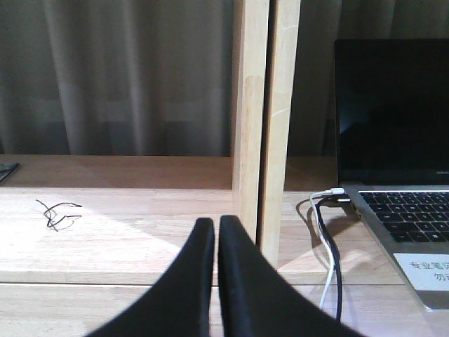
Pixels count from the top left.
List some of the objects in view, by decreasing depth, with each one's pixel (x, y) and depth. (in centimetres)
1. dark gray curtain: [143, 77], 65.0 cm
2. dark gray curtain: [321, 22], 60.9 cm
3. black and silver laptop: [392, 96], 51.9 cm
4. white cable: [333, 191], 48.8 cm
5. black wire: [50, 213], 43.8 cm
6. black wire: [334, 250], 38.0 cm
7. wooden post: [286, 15], 26.8 cm
8. wooden post: [250, 17], 26.5 cm

